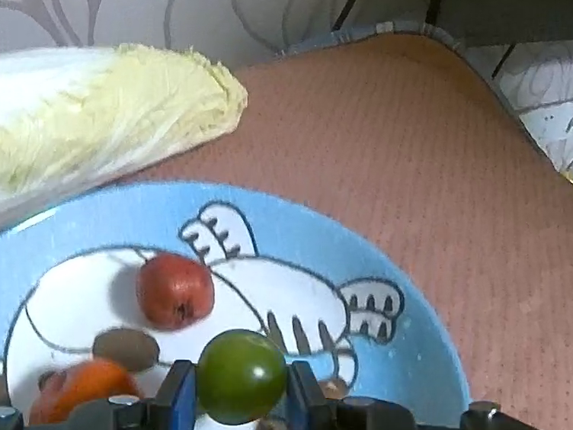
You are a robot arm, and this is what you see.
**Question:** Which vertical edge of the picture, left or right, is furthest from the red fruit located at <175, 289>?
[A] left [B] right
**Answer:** B

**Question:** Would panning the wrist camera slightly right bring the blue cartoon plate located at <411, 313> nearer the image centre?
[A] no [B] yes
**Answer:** B

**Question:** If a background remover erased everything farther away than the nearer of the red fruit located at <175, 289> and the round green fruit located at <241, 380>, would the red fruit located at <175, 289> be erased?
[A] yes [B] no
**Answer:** A

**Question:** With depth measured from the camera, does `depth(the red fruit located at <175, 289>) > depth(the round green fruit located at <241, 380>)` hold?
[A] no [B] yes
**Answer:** B

